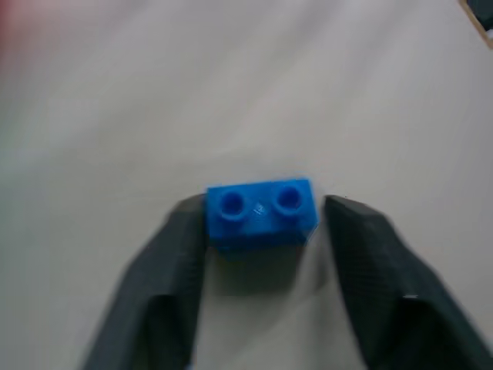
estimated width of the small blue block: 2.1 centimeters
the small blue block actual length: 3.2 centimeters
